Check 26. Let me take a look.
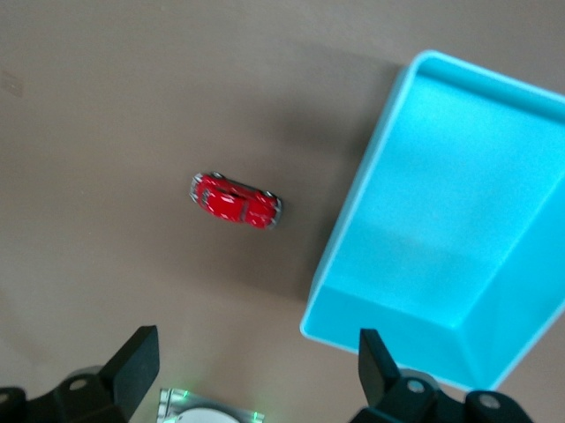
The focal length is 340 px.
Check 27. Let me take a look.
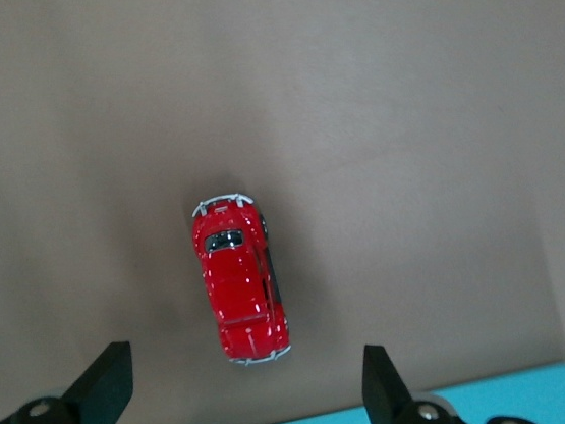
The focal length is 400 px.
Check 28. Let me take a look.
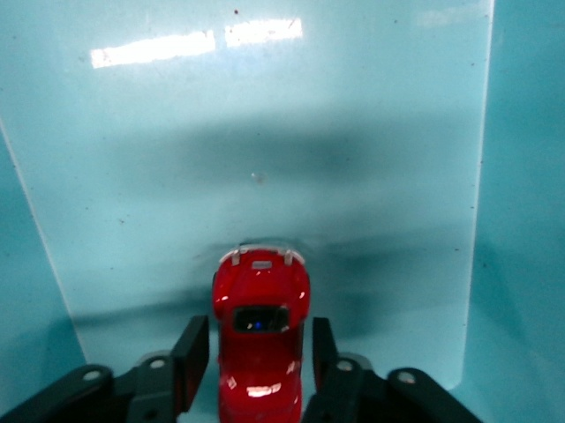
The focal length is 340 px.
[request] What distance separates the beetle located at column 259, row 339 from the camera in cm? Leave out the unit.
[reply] 14.3
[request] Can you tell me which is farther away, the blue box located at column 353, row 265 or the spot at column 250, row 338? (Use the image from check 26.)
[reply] spot at column 250, row 338
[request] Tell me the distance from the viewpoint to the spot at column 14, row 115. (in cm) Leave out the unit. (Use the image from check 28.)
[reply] 14.8
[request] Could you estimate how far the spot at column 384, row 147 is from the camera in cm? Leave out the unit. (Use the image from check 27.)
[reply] 26.2
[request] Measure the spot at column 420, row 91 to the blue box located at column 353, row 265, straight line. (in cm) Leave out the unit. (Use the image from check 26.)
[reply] 23.6
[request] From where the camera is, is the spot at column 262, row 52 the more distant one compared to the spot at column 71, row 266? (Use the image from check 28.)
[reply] No
